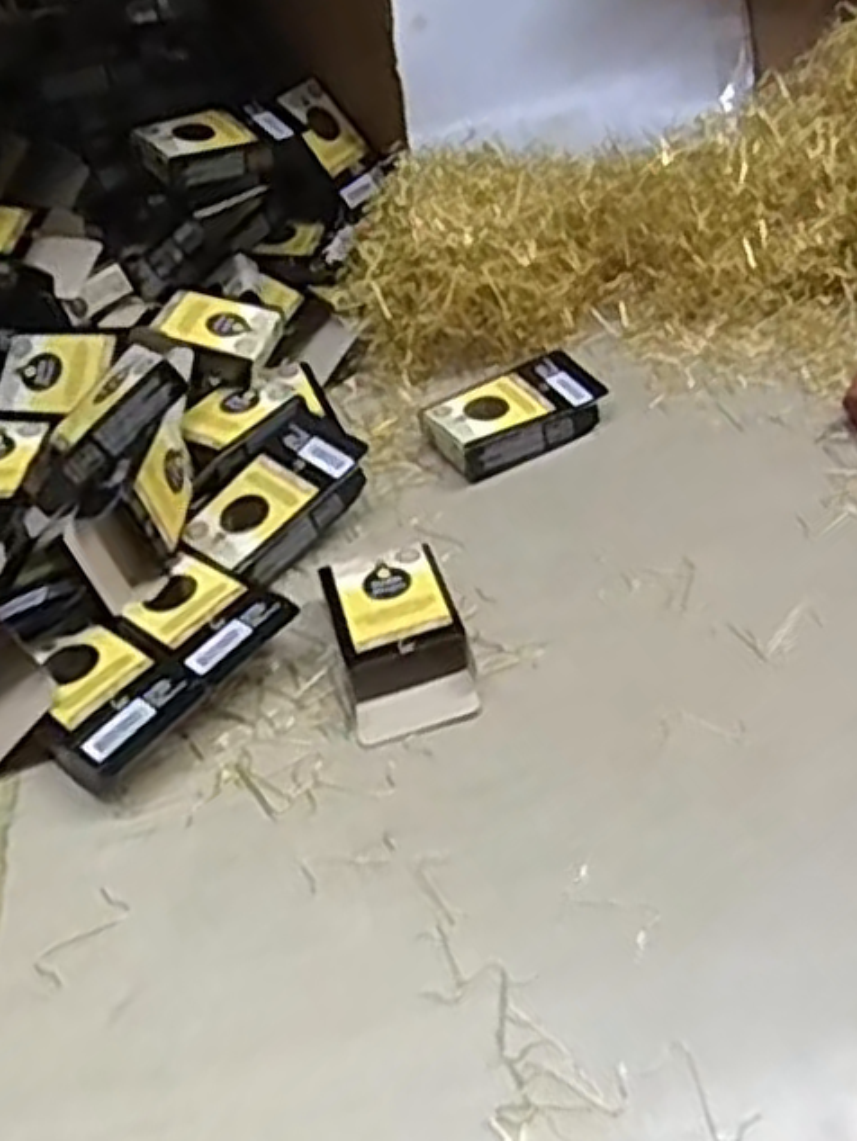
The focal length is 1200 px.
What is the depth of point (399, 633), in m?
0.537
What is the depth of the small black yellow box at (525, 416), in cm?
68.4
